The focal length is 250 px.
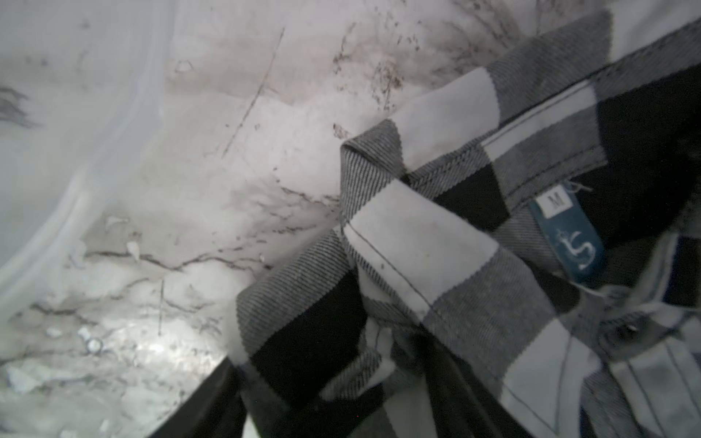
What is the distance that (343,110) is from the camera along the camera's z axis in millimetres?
99

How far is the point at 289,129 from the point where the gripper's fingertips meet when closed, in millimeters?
84

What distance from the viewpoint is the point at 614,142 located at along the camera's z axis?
4.22 inches

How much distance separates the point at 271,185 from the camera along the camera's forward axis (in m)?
0.096

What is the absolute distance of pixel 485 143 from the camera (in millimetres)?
98

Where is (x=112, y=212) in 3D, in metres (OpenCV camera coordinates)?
(-0.083, 0.000, 0.089)

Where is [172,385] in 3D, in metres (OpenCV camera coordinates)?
(-0.063, 0.061, 0.092)

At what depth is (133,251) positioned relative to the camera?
90mm

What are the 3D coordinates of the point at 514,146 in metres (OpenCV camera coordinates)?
(0.072, -0.025, 0.101)

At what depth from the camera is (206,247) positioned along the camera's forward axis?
0.305 feet

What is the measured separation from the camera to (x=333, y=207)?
9.9cm

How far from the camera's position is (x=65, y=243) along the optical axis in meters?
0.087

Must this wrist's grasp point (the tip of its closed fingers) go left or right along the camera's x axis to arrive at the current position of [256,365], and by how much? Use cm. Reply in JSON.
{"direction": "left", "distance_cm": 2.7}

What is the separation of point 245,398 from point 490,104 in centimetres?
13.0

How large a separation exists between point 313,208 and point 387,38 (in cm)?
7.2

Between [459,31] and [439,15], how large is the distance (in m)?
0.011

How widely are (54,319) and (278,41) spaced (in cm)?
12.5

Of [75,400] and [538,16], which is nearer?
[75,400]

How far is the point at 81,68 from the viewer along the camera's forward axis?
87 mm

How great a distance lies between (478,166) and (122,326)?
146 millimetres

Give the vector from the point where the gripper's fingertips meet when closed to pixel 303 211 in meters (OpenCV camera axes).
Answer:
(-0.016, -0.051, 0.002)

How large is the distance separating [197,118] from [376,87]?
0.070m

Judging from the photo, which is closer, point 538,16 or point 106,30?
point 106,30
